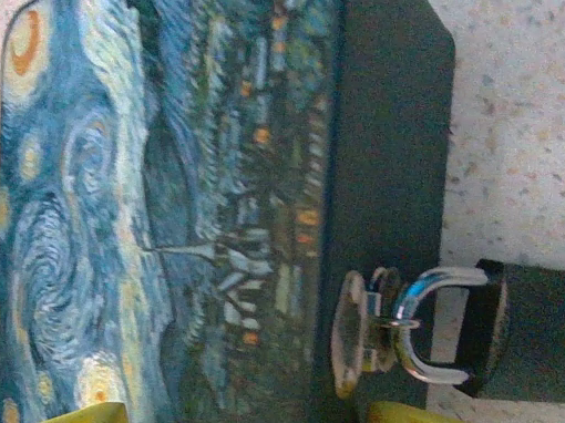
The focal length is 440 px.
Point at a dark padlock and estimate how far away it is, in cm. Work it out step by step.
Position in the image: (524, 347)
Endpoints: (518, 400), (537, 268)
Apparent span = sqrt((537 - 518)^2 + (400 - 268)^2) = 133 px
Physical span: about 3.1 cm
Depth = focal length * physical span / apparent span = 440 * 3.1 / 133 = 10.3 cm
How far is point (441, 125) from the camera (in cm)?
12.0
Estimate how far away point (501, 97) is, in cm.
11.7
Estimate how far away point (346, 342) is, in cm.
8.0
